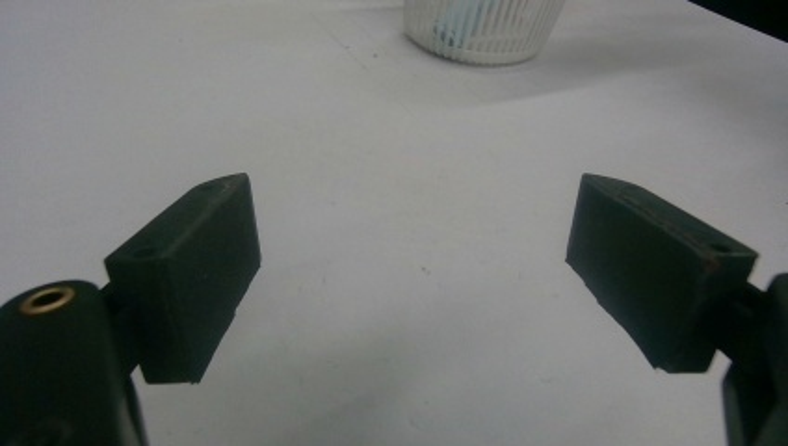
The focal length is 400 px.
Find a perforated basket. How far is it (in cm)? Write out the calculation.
Position in the image: (476, 32)
Opposite edges: (406, 32), (549, 32)
Apparent size = 549 − 406 = 143 px
Real size ≈ 11.4 cm
Distance = focal length × real size / apparent size = 400 × 11.4 / 143 = 31.9 cm
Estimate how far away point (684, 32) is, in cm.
46.8
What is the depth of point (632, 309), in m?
0.083
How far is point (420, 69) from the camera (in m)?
0.299
